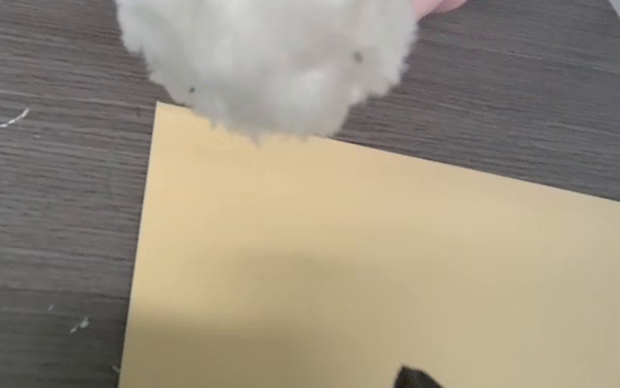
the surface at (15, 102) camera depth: 0.150 m
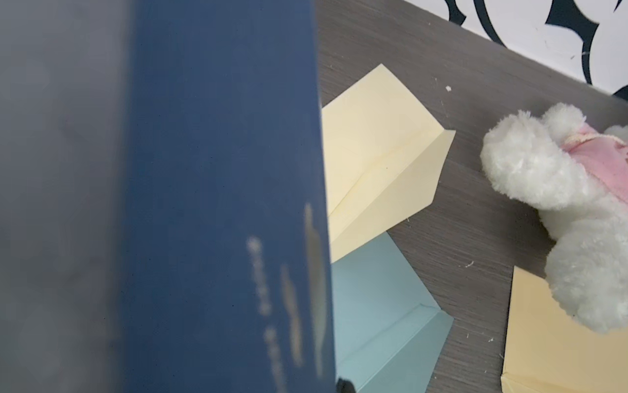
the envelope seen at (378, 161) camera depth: 0.359 m
